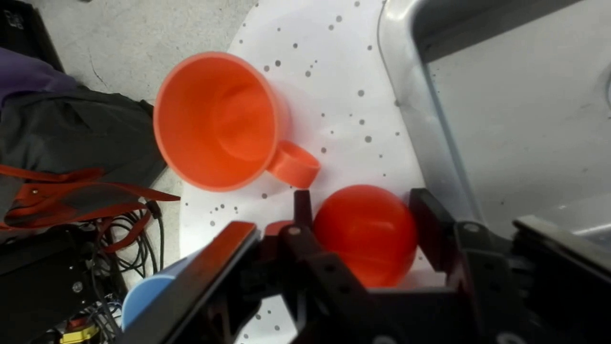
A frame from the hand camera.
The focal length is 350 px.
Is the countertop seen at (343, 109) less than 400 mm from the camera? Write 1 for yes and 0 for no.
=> 1
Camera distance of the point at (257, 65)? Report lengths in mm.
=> 183
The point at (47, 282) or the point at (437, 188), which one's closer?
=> point at (437, 188)
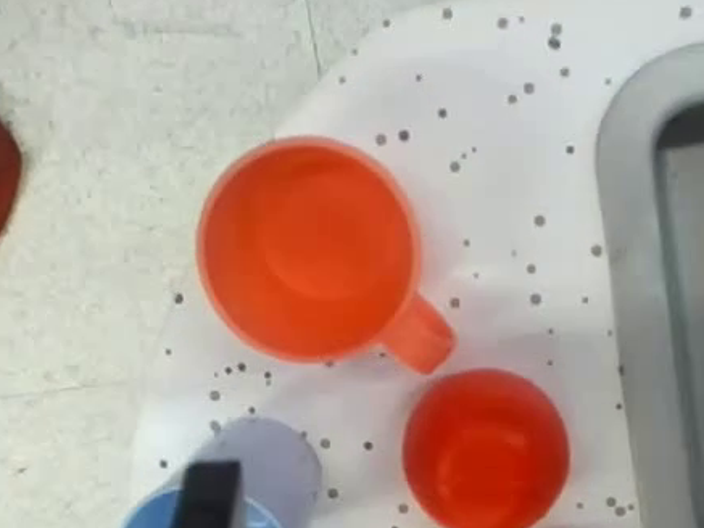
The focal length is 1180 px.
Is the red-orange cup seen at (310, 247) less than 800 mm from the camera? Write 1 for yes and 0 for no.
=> 1
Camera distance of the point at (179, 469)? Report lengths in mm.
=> 361
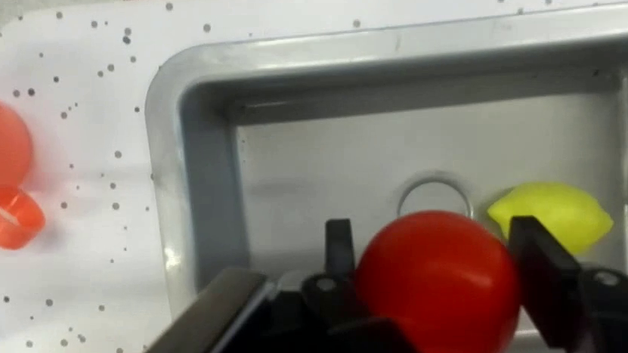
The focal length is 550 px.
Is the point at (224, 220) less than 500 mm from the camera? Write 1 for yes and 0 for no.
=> 1
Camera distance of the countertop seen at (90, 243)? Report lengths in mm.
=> 248
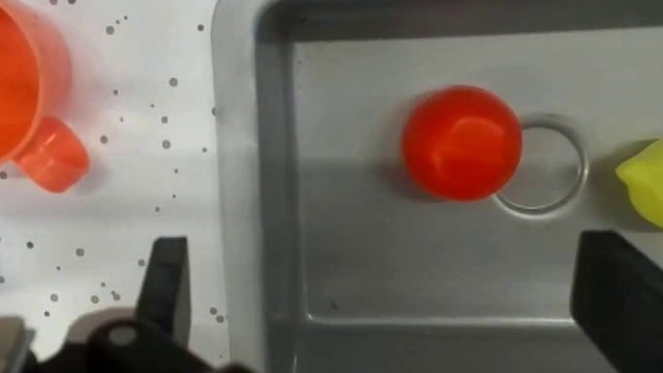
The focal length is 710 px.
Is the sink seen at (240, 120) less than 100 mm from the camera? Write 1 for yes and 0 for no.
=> 0
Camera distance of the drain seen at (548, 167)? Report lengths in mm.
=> 304
